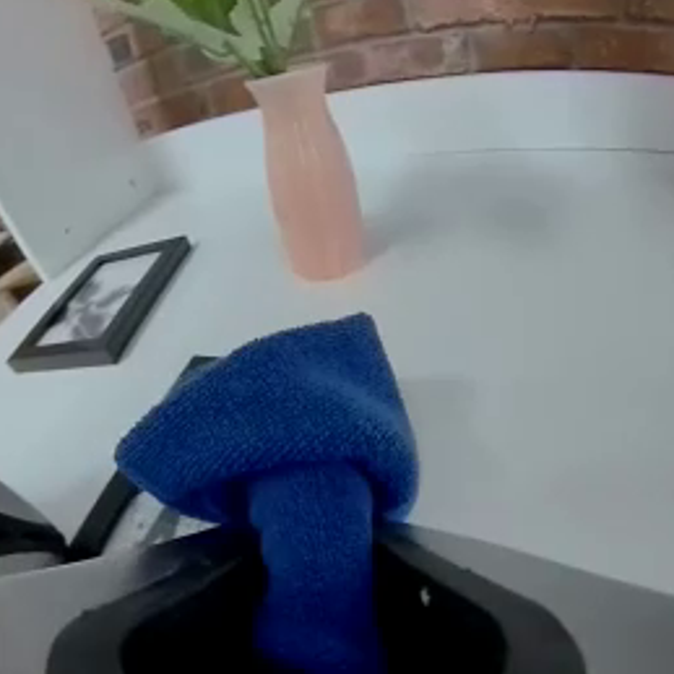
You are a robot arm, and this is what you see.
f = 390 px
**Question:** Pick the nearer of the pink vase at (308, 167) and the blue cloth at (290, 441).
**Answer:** blue cloth

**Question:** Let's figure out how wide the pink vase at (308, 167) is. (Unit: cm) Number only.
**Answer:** 5.0

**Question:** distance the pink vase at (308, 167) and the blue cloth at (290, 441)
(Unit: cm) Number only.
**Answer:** 17.4

